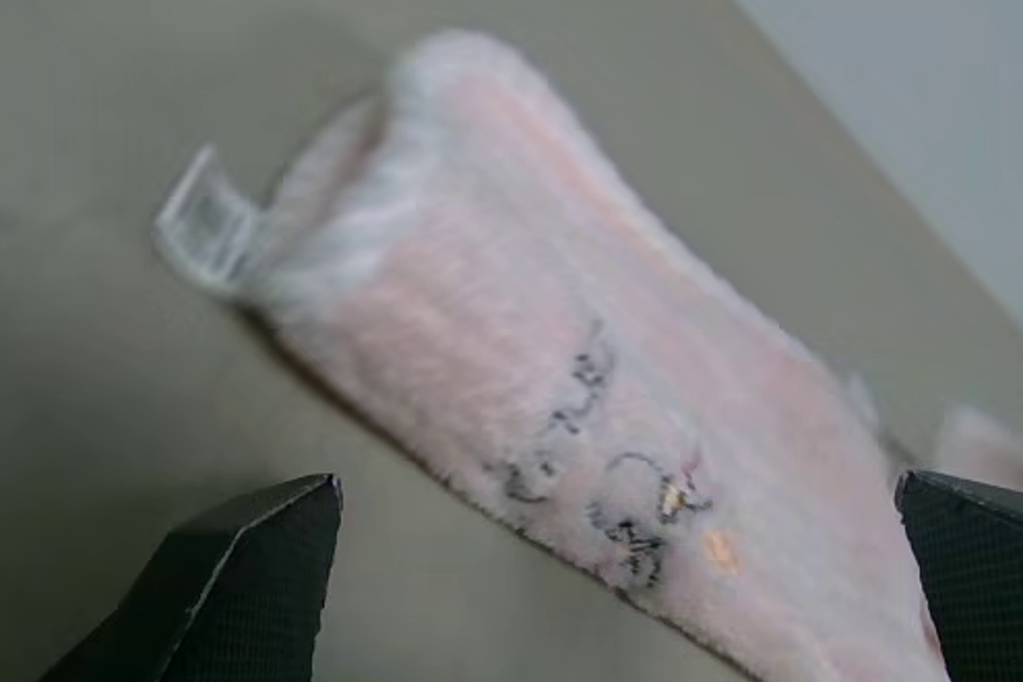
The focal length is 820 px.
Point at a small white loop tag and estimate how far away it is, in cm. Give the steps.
Pixel: (207, 218)
Edge pixels: (169, 194), (251, 246)
Span in the image = sqrt((251 - 169)**2 + (246 - 194)**2) = 97 px
Real span ~ 1.3 cm
Distance = focal length * real span / span in the image = 820 * 1.3 / 97 = 11.0 cm
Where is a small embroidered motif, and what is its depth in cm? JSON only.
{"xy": [610, 492], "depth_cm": 14.6}
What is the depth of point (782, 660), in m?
0.178
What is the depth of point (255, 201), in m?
0.125
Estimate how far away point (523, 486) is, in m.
0.136
